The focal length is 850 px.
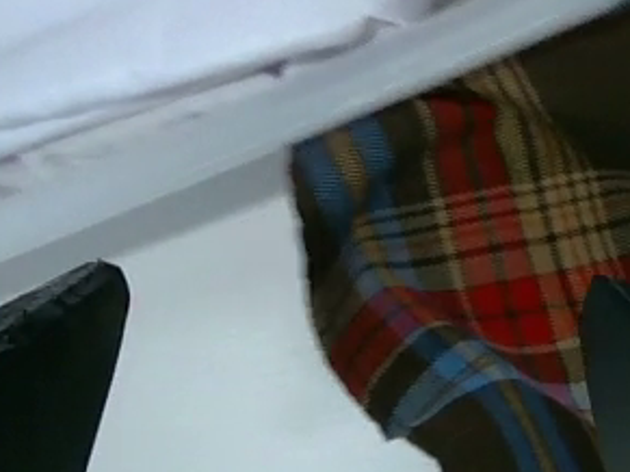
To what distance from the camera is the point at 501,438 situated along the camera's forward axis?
0.27 m

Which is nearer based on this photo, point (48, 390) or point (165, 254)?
point (48, 390)

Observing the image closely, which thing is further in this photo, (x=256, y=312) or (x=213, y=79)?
(x=256, y=312)

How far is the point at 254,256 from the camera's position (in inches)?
12.19

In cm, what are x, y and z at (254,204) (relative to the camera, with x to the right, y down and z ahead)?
(-2.1, -1.1, 30.9)

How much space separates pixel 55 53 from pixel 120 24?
0.02 m

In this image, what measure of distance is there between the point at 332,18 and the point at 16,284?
18.8 cm

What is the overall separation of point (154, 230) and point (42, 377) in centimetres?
20.4

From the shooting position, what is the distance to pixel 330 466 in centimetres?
30.0

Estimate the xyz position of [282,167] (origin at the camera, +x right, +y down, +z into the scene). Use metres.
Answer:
(-0.011, -0.024, 0.305)

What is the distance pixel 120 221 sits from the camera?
0.33 metres

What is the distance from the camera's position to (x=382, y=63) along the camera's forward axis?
0.608 ft

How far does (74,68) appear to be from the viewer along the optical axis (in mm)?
258

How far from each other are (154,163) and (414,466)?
5.80 inches

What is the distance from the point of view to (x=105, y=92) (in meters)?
0.25

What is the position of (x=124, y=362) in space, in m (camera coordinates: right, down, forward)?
(-0.071, 0.047, 0.329)

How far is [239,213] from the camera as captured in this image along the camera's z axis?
311 mm

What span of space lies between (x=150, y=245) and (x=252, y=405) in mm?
71

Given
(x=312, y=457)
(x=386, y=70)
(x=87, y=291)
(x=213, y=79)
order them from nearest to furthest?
(x=87, y=291)
(x=386, y=70)
(x=213, y=79)
(x=312, y=457)

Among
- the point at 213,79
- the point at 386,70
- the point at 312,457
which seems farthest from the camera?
the point at 312,457

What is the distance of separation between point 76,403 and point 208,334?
0.18m

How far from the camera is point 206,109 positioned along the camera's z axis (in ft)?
0.82

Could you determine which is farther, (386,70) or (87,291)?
(386,70)
